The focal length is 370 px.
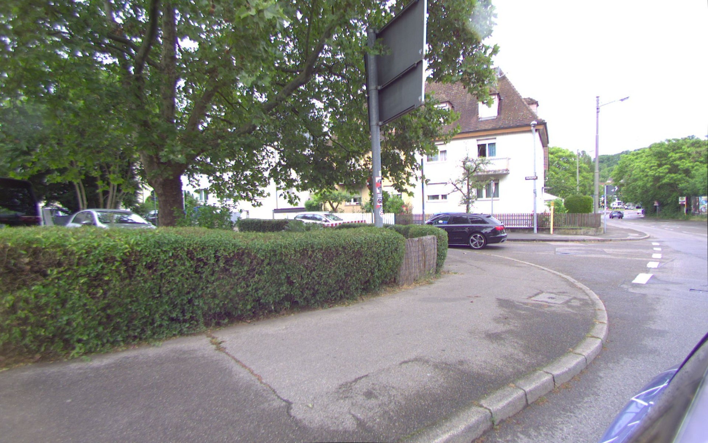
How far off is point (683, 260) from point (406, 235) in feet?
34.3

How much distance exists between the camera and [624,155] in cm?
7990

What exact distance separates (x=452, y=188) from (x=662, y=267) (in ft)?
46.2

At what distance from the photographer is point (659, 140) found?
6158 centimetres

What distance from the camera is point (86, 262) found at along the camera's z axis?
10.7 feet

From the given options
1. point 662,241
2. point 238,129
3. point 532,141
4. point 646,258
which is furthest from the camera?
point 532,141

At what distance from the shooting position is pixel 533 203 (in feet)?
81.1

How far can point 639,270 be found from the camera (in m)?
9.46

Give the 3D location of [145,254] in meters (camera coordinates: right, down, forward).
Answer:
(-1.97, 0.34, 3.54)

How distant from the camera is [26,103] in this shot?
6.37 meters

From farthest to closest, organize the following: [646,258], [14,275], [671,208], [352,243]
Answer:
[671,208] → [646,258] → [352,243] → [14,275]

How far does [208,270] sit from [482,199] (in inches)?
982

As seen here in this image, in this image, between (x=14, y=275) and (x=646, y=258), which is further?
(x=646, y=258)

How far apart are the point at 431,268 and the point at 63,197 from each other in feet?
70.0

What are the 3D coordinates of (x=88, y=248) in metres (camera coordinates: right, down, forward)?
(-2.30, 0.27, 3.23)

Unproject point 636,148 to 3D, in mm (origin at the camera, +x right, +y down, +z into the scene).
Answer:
(55775, -12752, 71153)

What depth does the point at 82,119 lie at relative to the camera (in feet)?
24.8

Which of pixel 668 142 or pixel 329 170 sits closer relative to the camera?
pixel 329 170

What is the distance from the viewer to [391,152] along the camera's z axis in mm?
9907

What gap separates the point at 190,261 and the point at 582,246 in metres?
16.1

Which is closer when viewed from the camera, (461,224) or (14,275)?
(14,275)

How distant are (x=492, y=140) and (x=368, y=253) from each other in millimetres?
23325

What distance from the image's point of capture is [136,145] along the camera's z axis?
7715mm
